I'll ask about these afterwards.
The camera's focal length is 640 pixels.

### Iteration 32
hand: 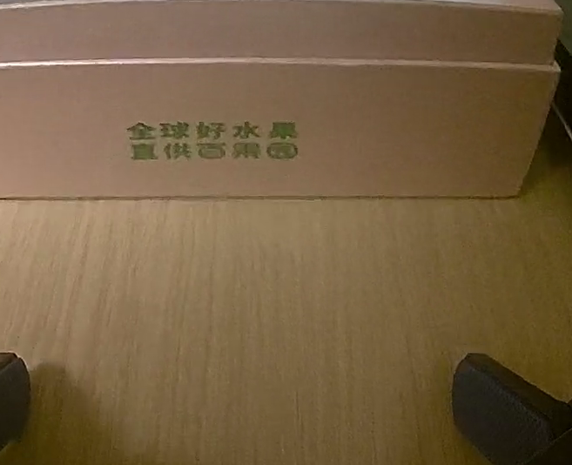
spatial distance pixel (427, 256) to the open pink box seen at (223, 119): 70 mm.
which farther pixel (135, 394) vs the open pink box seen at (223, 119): The open pink box seen at (223, 119).

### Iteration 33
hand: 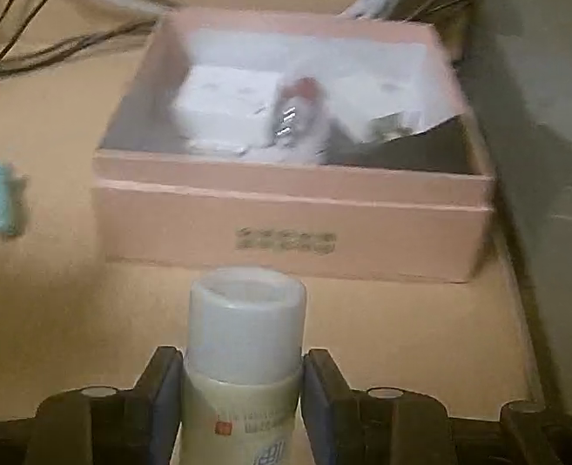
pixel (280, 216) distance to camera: 307 mm.
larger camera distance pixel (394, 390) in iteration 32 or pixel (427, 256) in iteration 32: Pixel (427, 256) in iteration 32.
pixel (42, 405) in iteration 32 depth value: 145 mm.
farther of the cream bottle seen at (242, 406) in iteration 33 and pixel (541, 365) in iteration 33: Pixel (541, 365) in iteration 33.
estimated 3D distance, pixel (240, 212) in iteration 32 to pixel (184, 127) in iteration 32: 33 mm.
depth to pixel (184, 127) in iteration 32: 178 mm.
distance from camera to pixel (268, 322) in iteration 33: 120 mm.
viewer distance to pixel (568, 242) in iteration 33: 251 mm.
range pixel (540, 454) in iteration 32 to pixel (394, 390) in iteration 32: 80 mm.
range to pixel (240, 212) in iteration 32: 197 mm.
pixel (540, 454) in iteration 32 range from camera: 76 mm.
